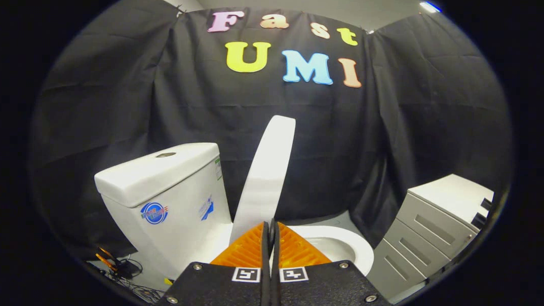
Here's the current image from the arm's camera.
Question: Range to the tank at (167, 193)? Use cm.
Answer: The depth is 22.5 cm.

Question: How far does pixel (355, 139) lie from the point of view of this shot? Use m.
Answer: I'd estimate 1.172 m.

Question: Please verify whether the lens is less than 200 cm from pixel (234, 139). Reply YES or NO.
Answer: YES

